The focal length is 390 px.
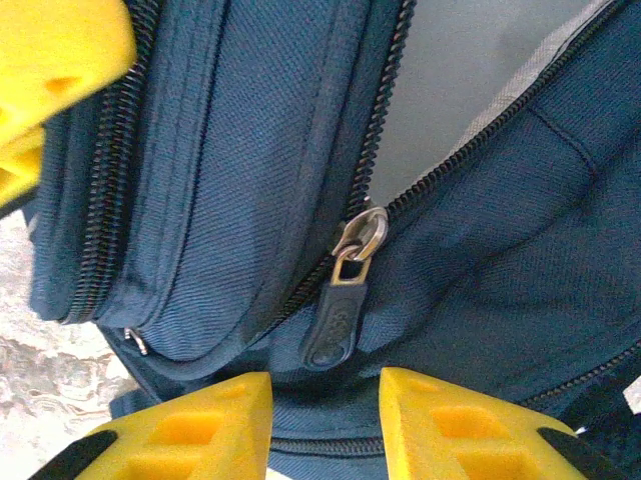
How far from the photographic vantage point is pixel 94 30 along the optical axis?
0.07 meters

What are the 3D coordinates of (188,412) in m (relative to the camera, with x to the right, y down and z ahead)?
(-0.024, 0.032, 0.071)

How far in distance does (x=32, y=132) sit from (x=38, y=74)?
17 mm

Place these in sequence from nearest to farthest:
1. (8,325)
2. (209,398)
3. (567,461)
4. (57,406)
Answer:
(567,461)
(209,398)
(57,406)
(8,325)

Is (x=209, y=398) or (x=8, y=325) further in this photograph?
(x=8, y=325)

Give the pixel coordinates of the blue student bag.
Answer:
(231,150)

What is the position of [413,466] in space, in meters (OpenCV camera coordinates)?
(0.013, 0.033, 0.057)

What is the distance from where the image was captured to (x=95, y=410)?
12.17 inches

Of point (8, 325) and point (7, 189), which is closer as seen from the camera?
point (7, 189)

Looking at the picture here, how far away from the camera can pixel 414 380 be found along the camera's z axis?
0.274ft

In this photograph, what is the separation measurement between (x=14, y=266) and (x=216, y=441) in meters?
0.42

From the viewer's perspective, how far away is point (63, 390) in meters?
0.33

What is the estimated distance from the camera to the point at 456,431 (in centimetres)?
7.3

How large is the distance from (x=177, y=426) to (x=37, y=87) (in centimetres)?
6.4

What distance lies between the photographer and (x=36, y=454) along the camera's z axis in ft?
1.06

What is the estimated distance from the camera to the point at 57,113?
0.08 meters

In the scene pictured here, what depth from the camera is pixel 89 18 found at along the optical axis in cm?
7.0
